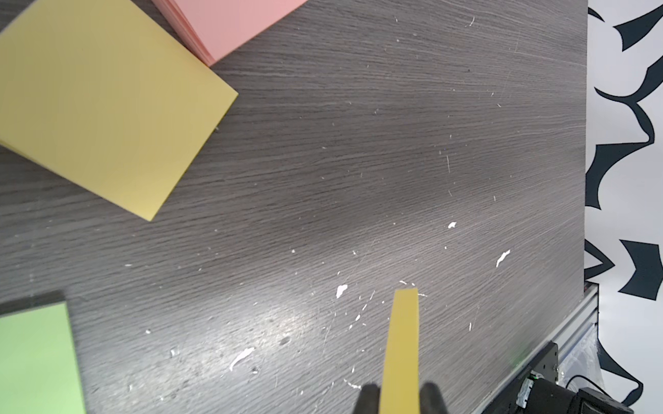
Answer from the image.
What's the range from the camera to the surface at (611, 413)?
Answer:
12.6 inches
How far is the surface at (95, 0) located from the surface at (343, 105)?
Answer:
5.3 inches
How far off is the surface at (103, 202) from whoever took this picture?
Answer:
7.0 inches
Estimate depth: the surface at (343, 105).
Answer:
9.6 inches
Please estimate how far the surface at (507, 77) lies from the surface at (295, 17).
Answer:
10.3 inches
